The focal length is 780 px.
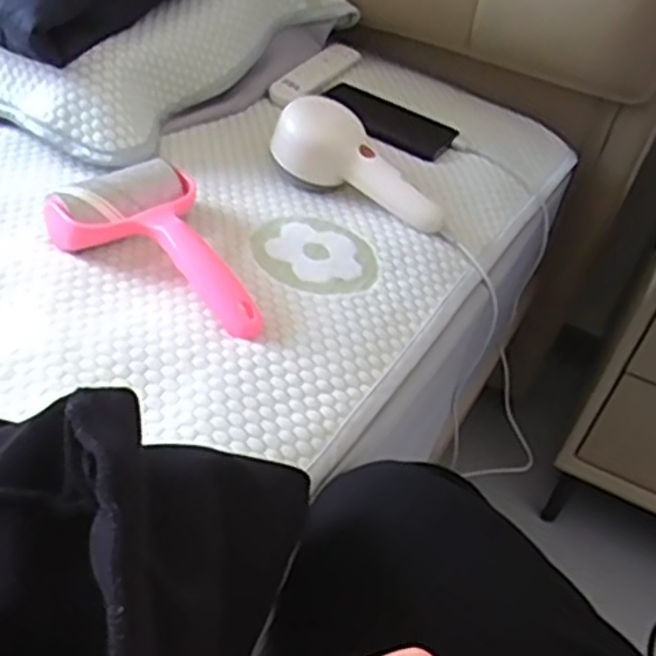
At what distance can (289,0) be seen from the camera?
2.886 ft

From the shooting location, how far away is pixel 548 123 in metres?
0.932

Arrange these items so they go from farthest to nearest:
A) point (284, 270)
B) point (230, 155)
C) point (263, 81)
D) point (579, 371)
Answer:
point (579, 371) > point (263, 81) > point (230, 155) > point (284, 270)

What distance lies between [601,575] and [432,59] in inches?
28.08

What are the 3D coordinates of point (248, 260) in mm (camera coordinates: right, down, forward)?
(-63, -53, 616)

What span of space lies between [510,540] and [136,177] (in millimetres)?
387

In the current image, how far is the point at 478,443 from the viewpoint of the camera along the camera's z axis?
1180 mm

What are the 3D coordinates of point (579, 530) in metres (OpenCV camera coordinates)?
(0.335, 0.271, 1.054)

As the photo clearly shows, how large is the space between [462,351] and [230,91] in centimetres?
36.5

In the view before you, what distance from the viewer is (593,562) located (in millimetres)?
1068

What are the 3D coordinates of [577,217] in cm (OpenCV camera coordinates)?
(33.2, -14.8, 107.5)

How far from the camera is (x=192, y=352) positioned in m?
0.524

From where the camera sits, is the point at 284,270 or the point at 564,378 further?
the point at 564,378

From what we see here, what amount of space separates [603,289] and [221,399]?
85.7 cm

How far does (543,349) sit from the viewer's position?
1.325 metres

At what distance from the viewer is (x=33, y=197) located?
64.9 cm

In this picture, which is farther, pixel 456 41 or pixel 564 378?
pixel 564 378

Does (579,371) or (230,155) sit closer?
(230,155)

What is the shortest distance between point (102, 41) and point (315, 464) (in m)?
0.453

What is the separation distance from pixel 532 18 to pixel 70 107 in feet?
1.583

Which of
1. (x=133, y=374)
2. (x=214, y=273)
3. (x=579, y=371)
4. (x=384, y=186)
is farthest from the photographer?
(x=579, y=371)

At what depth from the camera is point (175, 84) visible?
75.9 centimetres

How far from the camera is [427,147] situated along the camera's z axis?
0.812 metres
